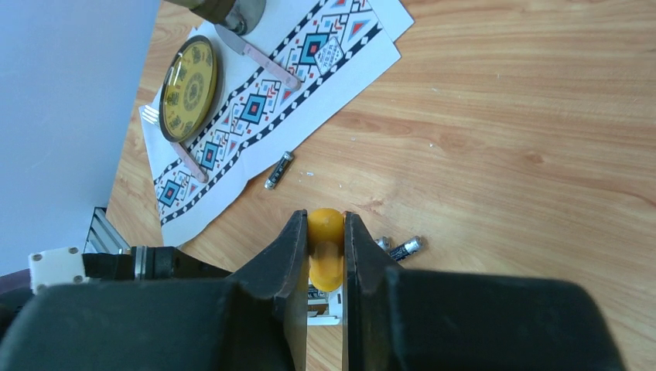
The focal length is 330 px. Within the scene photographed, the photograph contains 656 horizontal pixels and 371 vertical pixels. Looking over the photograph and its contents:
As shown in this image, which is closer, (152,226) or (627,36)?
(627,36)

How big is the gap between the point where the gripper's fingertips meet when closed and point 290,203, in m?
0.167

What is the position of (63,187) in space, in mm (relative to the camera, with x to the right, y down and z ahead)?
(-515, 8, 646)

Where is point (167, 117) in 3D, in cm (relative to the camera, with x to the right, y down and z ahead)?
(-23.5, -9.9, 49.3)

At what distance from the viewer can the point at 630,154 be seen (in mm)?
162

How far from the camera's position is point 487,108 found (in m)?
0.209

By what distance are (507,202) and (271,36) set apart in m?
0.301

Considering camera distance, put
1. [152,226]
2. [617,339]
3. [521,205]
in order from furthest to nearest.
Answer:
[152,226] > [521,205] > [617,339]

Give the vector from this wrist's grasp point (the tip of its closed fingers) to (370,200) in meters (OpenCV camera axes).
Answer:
(0.041, -0.005, 0.107)

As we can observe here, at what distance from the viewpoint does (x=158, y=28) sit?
2.026ft

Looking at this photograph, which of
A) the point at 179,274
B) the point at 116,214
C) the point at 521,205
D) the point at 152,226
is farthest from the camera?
the point at 116,214

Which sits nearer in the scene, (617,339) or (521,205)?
(617,339)

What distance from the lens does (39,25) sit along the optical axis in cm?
56.0

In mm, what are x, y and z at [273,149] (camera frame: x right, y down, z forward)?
(-52, -34, 336)

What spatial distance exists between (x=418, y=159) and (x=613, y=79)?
11.2cm

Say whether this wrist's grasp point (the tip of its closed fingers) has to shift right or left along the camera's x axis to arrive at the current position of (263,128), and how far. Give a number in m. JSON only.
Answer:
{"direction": "left", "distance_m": 0.059}

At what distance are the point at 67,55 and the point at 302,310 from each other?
726 millimetres

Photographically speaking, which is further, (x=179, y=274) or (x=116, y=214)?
(x=116, y=214)

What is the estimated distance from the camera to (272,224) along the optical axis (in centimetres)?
32.6

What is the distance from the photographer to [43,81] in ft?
1.910

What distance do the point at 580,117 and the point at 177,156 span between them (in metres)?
0.457

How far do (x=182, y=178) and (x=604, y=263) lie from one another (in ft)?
1.462

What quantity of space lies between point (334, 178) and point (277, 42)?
7.12 inches

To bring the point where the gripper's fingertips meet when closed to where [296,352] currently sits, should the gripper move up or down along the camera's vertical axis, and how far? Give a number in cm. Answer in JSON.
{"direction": "down", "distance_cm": 2.4}

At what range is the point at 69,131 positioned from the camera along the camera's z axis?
626mm

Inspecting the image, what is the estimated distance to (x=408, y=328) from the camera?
0.032 meters

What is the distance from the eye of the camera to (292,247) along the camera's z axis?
4.06 inches
